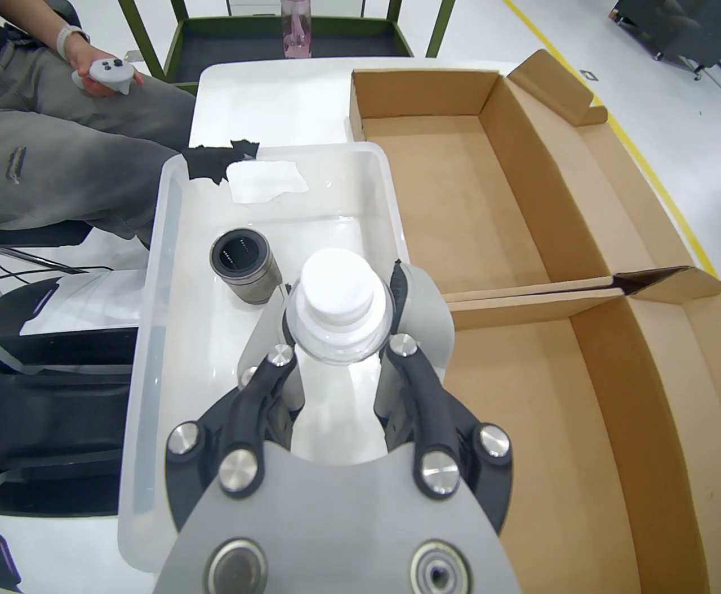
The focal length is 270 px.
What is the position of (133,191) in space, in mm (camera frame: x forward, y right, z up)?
(428, -361, 156)

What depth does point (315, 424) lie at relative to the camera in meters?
0.25

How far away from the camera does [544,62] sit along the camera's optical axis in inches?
13.45

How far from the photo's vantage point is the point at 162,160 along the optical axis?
17.40 inches

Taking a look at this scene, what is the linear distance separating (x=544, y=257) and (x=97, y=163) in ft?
2.13

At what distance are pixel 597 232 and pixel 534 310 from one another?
0.12 m

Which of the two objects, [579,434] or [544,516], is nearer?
[544,516]

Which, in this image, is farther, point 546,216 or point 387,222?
point 546,216

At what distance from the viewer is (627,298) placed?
0.23 metres

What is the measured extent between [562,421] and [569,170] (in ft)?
0.92

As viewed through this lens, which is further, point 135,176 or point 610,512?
point 135,176

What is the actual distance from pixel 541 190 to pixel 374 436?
33.7 cm

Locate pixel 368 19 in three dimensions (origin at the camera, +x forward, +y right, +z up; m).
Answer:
(0.785, 0.052, 0.828)

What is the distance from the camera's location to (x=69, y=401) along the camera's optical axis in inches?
18.68

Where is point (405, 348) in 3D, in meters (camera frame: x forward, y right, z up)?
(0.088, 0.017, -0.021)

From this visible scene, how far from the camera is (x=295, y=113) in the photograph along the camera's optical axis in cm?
39.8

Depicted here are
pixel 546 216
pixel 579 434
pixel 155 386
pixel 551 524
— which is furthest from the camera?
pixel 546 216

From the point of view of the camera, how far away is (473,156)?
37.7 cm

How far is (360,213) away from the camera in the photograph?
1.069ft

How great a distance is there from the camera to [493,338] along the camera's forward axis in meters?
0.28

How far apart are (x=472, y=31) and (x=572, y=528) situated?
2.54 meters

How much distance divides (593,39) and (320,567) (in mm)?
3423

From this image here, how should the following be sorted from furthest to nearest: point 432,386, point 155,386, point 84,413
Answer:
point 84,413, point 155,386, point 432,386
